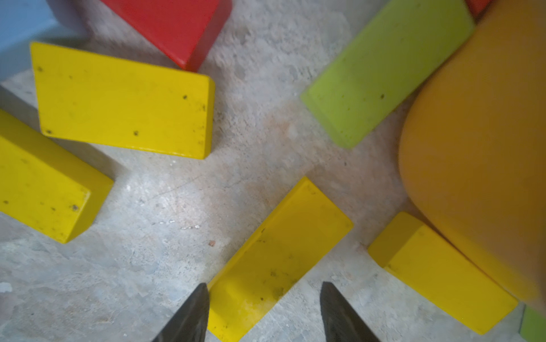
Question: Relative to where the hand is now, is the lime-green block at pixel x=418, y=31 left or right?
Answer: right

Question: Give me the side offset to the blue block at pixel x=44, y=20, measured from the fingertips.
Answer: 0.073 m left

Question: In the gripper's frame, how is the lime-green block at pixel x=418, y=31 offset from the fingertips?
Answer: 0.055 m right, 0.102 m up, 0.023 m forward

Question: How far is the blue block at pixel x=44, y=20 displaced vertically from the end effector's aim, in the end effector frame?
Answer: 0.104 m up

